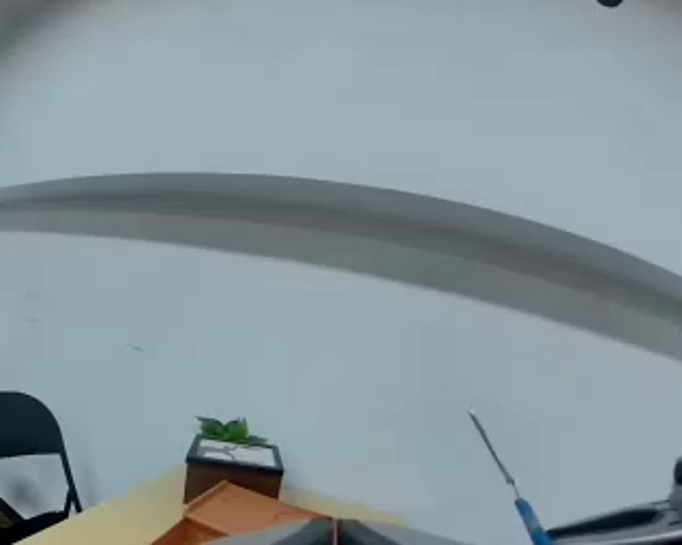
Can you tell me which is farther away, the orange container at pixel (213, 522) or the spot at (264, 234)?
The spot at (264, 234).

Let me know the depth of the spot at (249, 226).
38.1 in.

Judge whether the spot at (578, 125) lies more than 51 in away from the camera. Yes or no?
No.

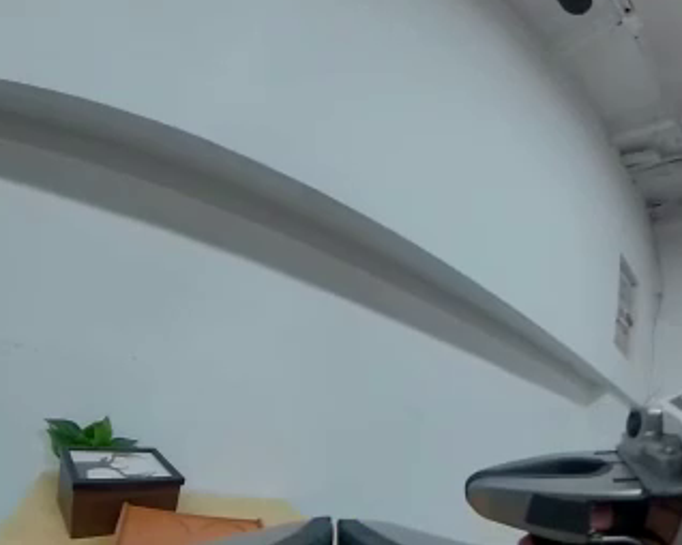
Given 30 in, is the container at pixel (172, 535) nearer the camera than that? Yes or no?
Yes.

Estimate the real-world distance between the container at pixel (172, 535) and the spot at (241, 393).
15.8 in.

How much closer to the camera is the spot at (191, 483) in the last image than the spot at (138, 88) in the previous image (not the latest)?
15.3 in.

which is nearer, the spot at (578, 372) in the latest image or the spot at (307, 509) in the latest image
The spot at (307, 509) in the latest image.

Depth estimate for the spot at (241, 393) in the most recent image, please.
29.4 in.

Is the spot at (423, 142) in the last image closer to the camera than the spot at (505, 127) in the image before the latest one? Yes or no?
No.

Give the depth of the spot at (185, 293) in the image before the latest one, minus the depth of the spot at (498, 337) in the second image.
-10.6 in.

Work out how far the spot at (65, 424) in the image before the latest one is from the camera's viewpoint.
36.0 in.

